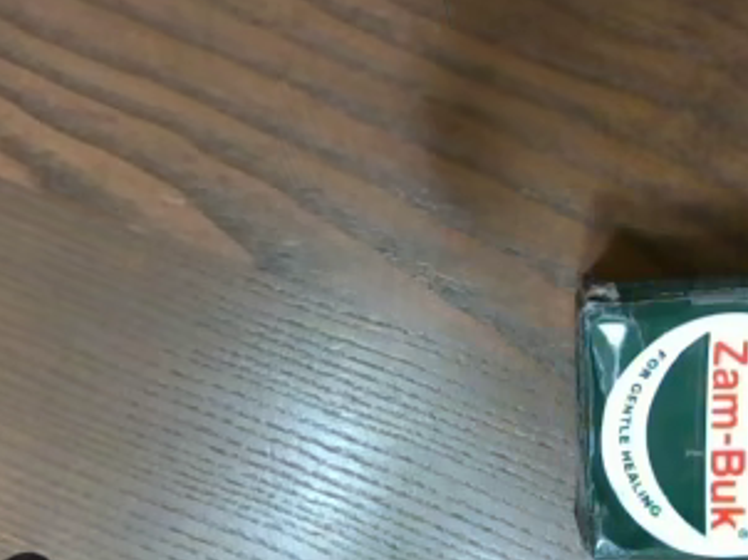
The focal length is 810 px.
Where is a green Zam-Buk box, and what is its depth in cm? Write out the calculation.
Position in the image: (724, 365)
Endpoints: (729, 283), (729, 558)
Apparent size = 558 − 283 = 275 px
Real size ≈ 6.1 cm
Depth = focal length × real size ÷ apparent size = 810 × 6.1 ÷ 275 = 18.0 cm
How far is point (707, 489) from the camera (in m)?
0.177
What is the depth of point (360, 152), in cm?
19.8
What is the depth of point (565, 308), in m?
0.200
